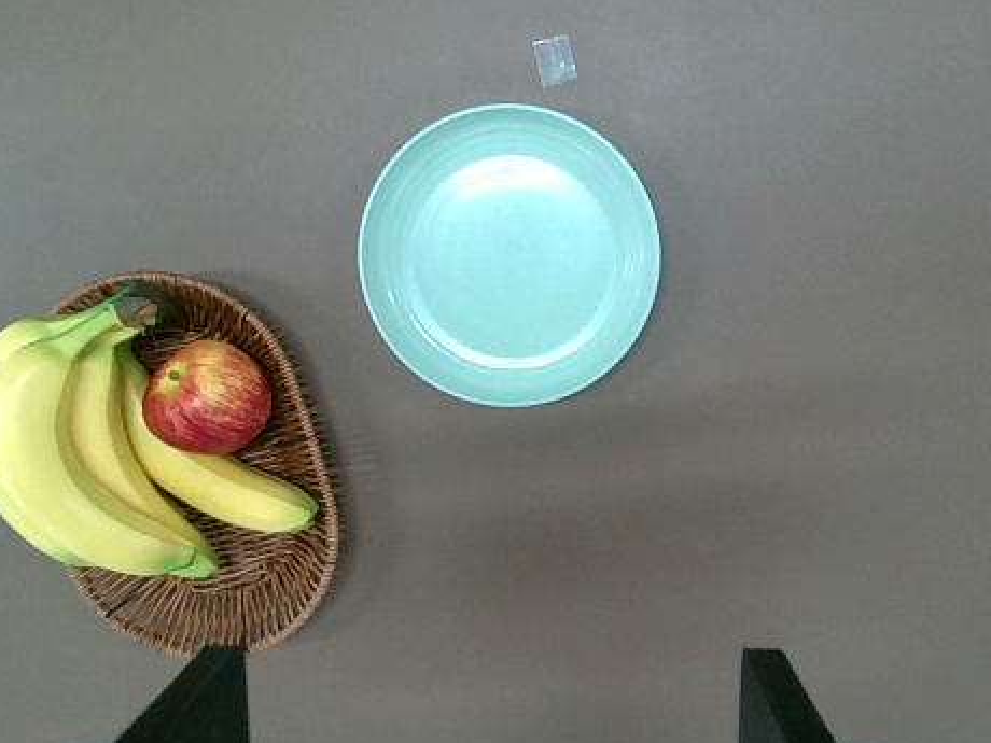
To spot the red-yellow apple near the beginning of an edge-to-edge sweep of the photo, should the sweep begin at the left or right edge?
left
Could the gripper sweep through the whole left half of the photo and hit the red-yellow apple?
yes
